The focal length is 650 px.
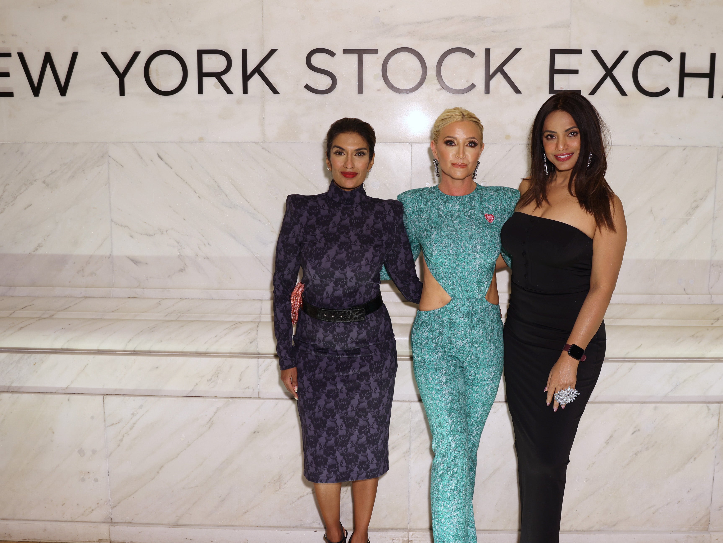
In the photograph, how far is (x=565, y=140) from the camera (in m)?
2.38

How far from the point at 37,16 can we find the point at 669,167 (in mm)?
3347

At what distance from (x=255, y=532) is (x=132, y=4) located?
108 inches

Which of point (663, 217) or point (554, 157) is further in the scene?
point (663, 217)

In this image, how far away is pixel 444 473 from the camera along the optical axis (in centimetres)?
261

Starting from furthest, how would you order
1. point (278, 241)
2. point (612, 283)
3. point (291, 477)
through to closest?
point (291, 477)
point (278, 241)
point (612, 283)

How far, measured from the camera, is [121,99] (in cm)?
349

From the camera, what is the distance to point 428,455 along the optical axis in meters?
3.16

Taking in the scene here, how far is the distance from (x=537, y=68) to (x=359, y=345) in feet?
5.56

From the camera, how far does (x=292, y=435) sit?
3.23 m

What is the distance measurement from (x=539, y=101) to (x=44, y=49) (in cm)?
256

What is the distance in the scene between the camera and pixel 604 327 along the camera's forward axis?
101 inches

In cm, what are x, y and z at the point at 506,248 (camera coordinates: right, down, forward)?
(59, -9, 255)

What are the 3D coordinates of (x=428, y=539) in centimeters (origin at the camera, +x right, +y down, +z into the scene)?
(34, 133, 319)

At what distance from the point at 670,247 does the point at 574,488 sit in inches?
52.9

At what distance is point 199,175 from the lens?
11.4ft

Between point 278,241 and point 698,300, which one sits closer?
point 278,241

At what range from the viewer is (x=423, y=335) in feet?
8.67

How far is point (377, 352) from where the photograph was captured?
2.77 meters

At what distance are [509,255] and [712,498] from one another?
171cm

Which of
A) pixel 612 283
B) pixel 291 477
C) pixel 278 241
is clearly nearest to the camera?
pixel 612 283

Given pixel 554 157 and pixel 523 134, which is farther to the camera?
pixel 523 134

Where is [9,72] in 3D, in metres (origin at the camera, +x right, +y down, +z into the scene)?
(-1.81, -1.03, 3.55)
